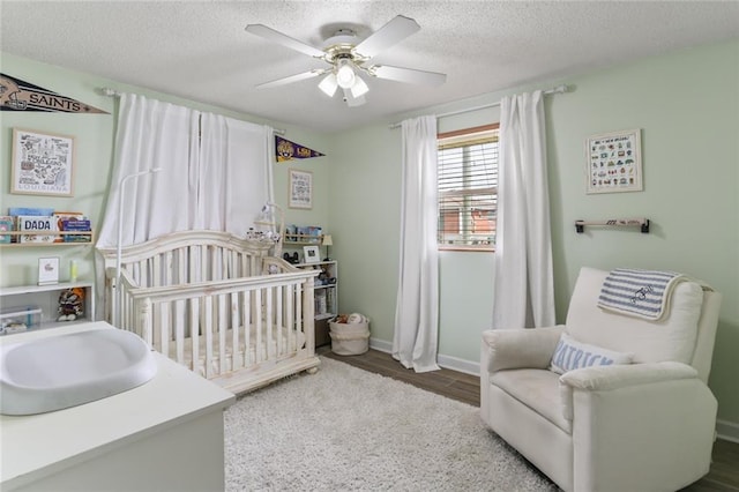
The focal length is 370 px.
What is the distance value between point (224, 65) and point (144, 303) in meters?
1.58

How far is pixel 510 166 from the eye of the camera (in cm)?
281

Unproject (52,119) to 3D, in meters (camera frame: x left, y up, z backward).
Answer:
(2.07, 0.83, -2.41)

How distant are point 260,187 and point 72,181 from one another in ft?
4.58

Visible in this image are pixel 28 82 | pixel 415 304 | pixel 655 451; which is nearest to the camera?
pixel 655 451

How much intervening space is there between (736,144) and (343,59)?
7.37 feet

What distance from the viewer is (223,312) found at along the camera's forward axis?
8.06 feet

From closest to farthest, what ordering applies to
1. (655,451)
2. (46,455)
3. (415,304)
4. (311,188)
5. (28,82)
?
(46,455) → (655,451) → (28,82) → (415,304) → (311,188)

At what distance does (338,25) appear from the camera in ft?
6.43

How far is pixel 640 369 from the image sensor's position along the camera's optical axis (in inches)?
61.6

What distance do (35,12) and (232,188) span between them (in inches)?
64.9

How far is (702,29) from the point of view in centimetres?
200

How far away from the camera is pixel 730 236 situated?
6.88 ft

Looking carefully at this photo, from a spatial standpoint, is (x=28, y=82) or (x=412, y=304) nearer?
(x=28, y=82)

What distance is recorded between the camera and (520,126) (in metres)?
2.77

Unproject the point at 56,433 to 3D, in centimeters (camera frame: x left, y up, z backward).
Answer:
(63, -38, -74)

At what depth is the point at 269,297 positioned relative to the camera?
278 centimetres

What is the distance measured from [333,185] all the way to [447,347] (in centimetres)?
211

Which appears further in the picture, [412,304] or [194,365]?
[412,304]

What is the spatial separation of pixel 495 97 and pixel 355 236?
188 cm

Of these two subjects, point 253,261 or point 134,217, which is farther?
point 253,261

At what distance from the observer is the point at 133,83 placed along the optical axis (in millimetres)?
2703

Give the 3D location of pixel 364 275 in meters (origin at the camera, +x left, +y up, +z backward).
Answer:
(0.05, -0.31, -3.88)
